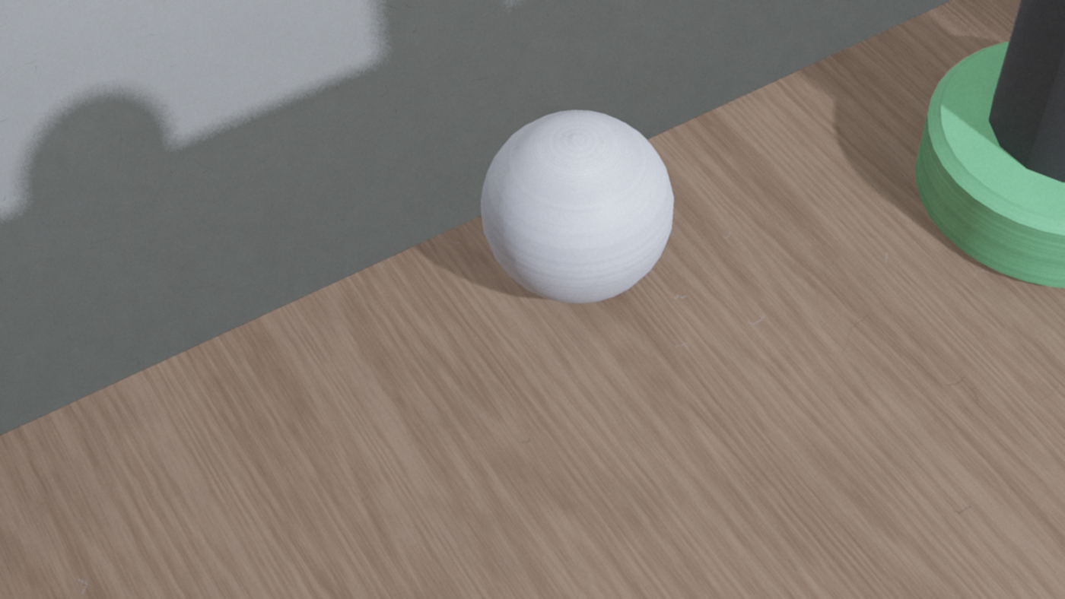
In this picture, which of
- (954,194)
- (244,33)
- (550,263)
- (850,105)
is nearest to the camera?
(550,263)

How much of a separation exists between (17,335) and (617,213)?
588mm

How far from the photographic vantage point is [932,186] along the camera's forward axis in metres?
0.585

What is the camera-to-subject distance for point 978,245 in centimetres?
57.4

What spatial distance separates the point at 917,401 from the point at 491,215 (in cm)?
15.7

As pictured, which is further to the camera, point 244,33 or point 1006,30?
point 244,33

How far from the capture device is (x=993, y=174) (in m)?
0.563

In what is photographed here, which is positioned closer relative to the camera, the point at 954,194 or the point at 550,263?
the point at 550,263

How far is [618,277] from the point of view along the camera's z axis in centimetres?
54.1

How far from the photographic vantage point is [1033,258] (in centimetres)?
56.3

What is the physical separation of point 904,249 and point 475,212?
60.2 centimetres

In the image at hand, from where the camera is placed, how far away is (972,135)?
0.575 metres

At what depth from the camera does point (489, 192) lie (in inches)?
21.46

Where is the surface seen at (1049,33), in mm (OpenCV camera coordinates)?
(168, -86, 524)

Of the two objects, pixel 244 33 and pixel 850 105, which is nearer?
pixel 850 105

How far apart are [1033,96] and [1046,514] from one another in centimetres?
14.0

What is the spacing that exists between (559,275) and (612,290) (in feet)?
0.072

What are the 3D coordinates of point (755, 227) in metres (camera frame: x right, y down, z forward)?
(0.083, -0.027, 0.596)

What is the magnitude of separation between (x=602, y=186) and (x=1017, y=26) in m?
0.152

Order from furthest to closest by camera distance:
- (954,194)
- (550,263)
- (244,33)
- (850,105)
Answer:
(244,33) > (850,105) > (954,194) > (550,263)

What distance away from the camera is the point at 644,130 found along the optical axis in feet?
3.946

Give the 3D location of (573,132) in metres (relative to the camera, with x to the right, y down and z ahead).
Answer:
(0.014, -0.055, 0.535)

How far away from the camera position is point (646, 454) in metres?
0.534
